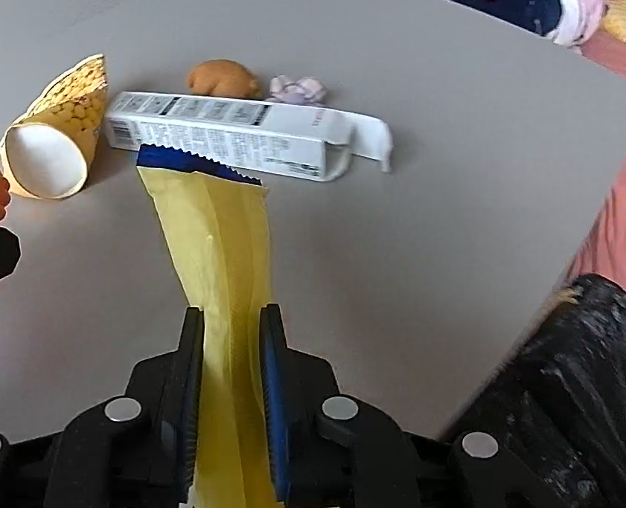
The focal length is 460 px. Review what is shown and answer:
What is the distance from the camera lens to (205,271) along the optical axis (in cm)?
11.8

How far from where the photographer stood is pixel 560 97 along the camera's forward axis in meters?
0.273

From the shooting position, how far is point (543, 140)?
247mm

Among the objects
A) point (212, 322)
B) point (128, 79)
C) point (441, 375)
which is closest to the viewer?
point (212, 322)

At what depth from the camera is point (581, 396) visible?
316 millimetres

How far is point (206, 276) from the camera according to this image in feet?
0.384

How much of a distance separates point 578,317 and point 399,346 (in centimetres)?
19.7

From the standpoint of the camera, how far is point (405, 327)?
184mm

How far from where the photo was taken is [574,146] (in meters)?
0.244

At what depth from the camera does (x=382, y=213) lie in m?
0.221

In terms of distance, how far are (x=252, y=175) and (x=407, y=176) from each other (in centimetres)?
8.3

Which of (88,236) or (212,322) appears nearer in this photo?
(212,322)

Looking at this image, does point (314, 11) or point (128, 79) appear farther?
point (314, 11)

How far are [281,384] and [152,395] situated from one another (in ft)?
0.084

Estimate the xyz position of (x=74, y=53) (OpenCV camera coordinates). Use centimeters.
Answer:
(-22.2, -18.9, 35.9)

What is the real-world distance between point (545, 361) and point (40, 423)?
33.2 cm

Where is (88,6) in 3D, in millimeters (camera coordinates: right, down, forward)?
(-239, -272, 402)

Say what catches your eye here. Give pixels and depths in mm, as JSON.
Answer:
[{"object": "yellow wrapper", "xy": [224, 242], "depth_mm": 120}, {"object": "counter", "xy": [418, 58], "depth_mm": 304}]
